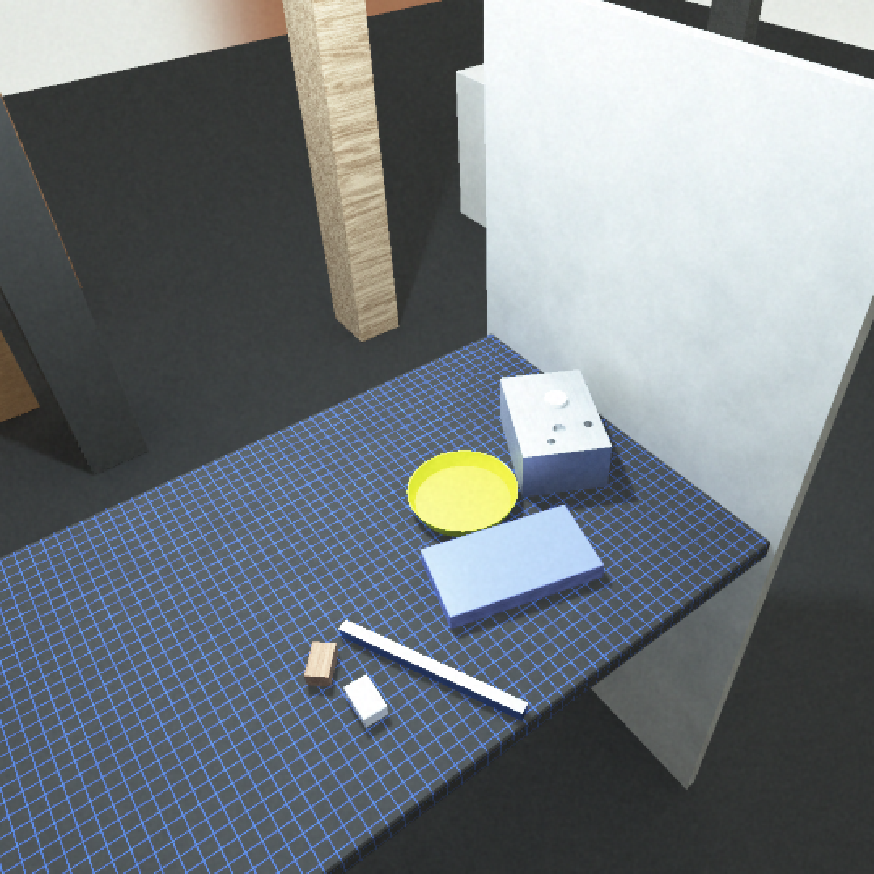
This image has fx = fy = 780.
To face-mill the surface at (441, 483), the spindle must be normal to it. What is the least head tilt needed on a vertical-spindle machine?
0°

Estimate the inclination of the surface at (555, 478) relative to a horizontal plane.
90°

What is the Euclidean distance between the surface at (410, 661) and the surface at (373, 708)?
65mm

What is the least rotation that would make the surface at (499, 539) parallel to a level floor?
0°

